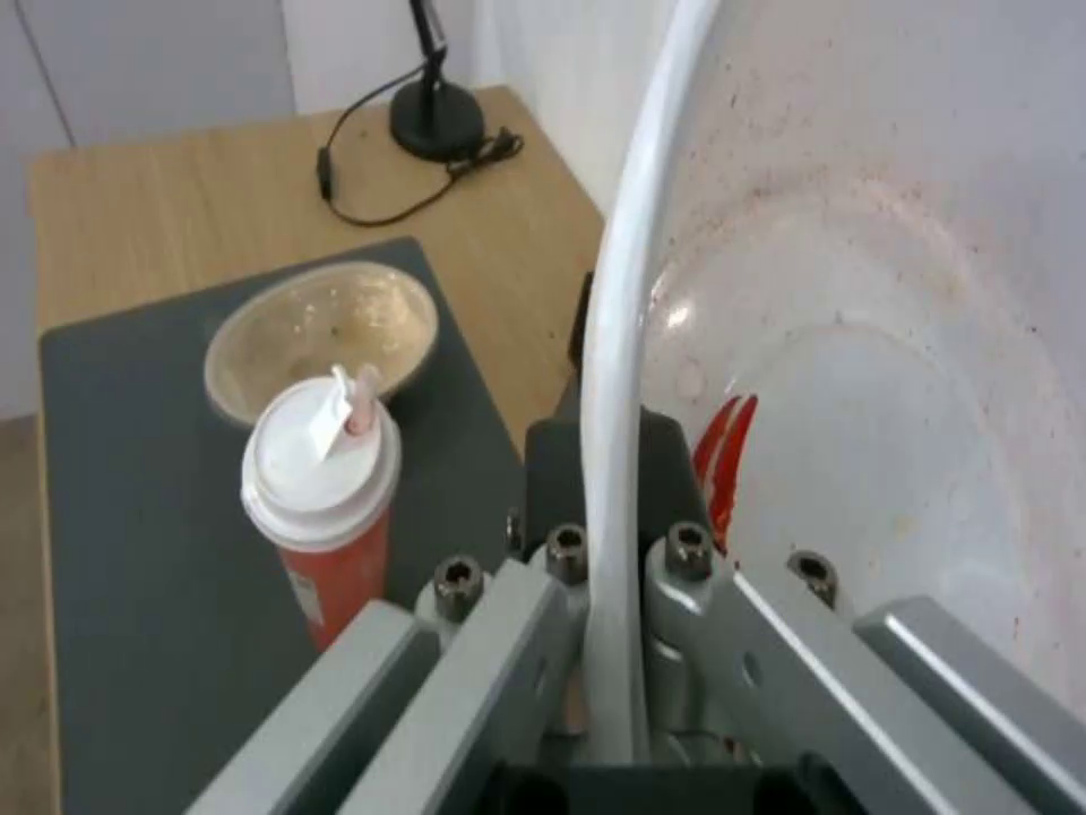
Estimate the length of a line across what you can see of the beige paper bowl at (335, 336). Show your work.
Real size ~ 21.5 cm
Edge pixels: (205, 360), (438, 318)
Size in pixels = sqrt((438 - 205)**2 + (360 - 318)**2) = 237 px
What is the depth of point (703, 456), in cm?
17.9
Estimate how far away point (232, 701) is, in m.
0.425
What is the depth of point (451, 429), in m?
0.590
